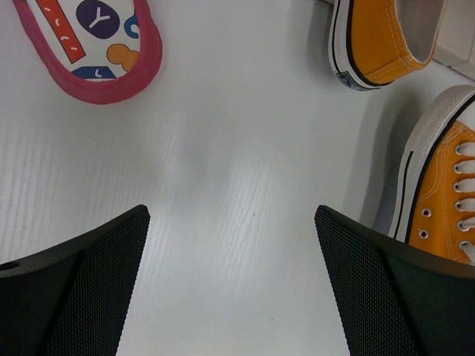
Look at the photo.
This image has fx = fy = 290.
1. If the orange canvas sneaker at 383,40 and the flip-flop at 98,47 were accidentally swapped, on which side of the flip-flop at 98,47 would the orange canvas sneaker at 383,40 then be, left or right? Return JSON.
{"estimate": "left"}
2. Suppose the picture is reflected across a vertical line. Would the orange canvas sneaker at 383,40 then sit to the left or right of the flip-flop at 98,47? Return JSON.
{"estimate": "left"}
